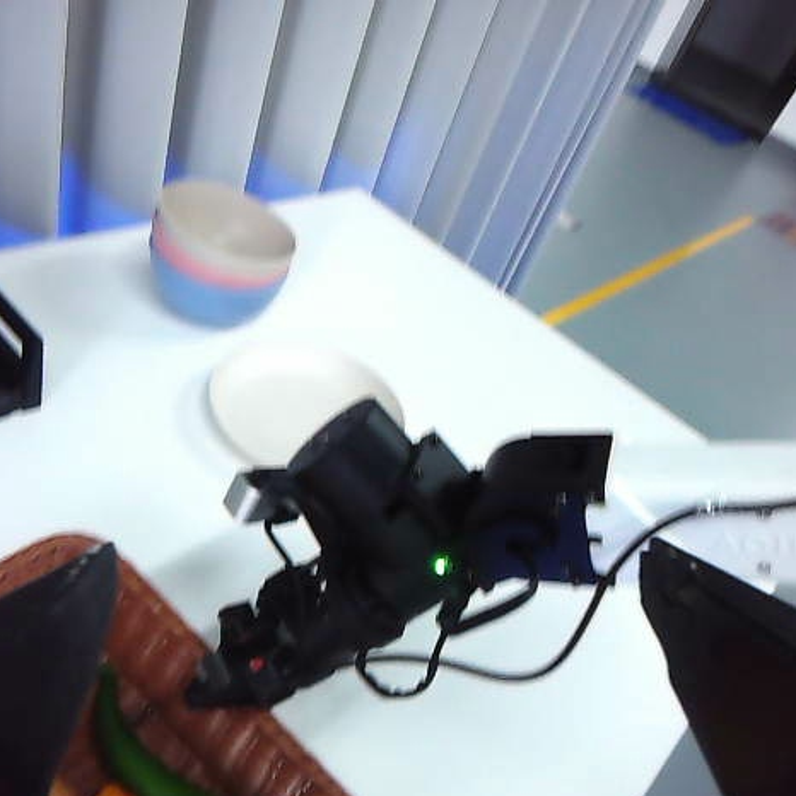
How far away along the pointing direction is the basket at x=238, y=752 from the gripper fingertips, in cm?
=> 25.4 centimetres
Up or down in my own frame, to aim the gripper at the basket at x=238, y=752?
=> down
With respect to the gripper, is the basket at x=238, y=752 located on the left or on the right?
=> left
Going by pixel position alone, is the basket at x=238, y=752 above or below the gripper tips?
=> below
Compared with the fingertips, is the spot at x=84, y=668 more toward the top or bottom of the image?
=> bottom
